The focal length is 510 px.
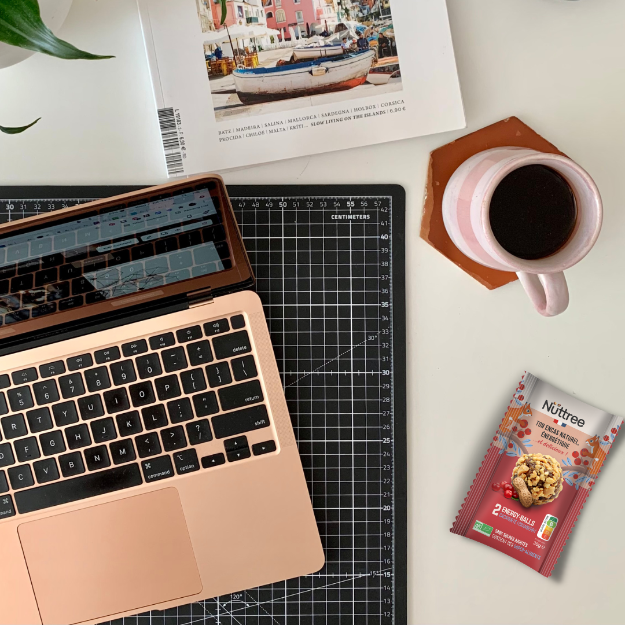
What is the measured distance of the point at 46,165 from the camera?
1.92 feet

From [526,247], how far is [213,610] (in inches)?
21.3

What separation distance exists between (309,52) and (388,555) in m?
0.59

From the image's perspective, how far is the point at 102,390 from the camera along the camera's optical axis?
0.53 metres

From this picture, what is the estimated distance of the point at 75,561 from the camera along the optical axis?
21.1 inches

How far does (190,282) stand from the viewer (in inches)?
20.5

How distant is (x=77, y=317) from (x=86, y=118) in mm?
236

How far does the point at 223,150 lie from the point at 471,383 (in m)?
0.40

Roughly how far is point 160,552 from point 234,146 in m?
0.45

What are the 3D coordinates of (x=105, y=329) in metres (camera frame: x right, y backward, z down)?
(-0.22, -0.54, 0.02)

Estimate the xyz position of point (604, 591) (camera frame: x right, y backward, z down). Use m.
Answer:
(0.35, -0.61, 0.34)

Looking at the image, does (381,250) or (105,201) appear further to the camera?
(381,250)

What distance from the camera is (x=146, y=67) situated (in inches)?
22.9

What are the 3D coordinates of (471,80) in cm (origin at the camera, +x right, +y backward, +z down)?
(19, -60, -27)

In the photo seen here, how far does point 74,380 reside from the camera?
0.53 meters

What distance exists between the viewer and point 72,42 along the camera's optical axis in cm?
57

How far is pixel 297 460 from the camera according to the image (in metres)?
0.54

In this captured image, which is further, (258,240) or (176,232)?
(258,240)

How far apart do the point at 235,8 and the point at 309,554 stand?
613 millimetres

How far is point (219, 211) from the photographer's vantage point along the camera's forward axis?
504 mm
